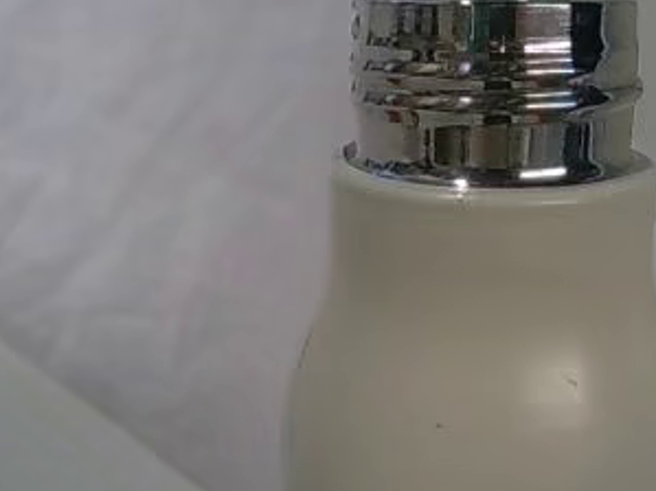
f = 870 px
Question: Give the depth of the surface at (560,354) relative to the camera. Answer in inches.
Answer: Approximately 4.3 in.

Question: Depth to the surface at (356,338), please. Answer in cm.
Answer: Approximately 11.9 cm.

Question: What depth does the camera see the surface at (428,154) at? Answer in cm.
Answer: Approximately 11.1 cm.

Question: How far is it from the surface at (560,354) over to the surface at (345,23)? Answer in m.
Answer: Approximately 0.466 m.

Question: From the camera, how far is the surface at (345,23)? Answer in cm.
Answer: Approximately 55.1 cm.

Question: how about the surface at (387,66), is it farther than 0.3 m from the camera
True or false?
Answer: False.

